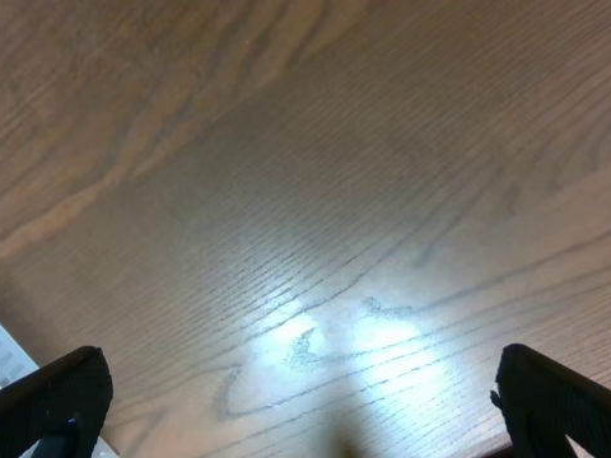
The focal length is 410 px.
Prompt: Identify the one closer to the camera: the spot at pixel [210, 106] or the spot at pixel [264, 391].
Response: spot at pixel [210, 106]

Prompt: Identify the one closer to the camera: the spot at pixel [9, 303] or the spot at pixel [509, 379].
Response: spot at pixel [509, 379]

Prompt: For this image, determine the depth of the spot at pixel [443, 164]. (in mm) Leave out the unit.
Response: 300

